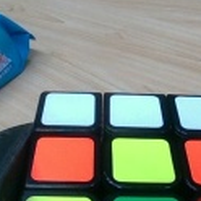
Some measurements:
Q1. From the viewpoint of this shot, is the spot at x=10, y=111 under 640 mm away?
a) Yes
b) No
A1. a) Yes

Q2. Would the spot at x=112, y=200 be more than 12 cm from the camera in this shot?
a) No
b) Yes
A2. a) No

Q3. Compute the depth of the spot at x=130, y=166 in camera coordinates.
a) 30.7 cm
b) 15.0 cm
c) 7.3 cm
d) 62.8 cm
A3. c) 7.3 cm

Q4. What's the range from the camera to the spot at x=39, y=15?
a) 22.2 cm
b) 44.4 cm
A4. b) 44.4 cm

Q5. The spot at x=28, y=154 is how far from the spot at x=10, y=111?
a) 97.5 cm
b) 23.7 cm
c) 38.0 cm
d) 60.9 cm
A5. b) 23.7 cm

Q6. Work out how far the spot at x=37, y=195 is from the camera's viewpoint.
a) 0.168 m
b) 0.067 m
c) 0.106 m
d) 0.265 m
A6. b) 0.067 m

